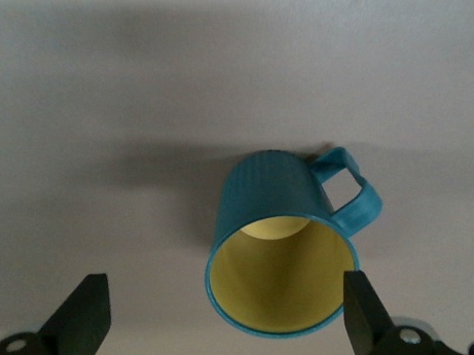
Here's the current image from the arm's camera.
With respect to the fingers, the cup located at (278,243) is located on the right.
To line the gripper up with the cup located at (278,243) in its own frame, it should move 3 centimeters right and 4 centimeters down.
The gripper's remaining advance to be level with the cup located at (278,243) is 14 centimeters.
